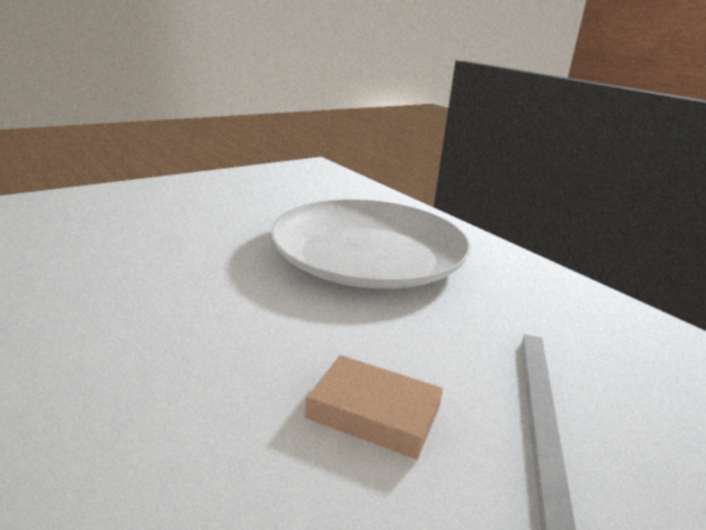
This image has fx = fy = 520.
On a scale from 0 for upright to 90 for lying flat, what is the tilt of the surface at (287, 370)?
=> 90 deg.
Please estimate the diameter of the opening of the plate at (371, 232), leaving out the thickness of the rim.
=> 7.2 in.
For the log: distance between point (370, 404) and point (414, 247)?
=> 10.0 in.
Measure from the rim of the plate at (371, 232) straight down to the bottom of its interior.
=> 0.9 in.
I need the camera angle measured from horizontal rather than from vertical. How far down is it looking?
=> 26 deg.
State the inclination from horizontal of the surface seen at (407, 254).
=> 0 deg.
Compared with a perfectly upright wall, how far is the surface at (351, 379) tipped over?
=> 90 deg.
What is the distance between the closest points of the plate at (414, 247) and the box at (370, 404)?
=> 3.5 in.
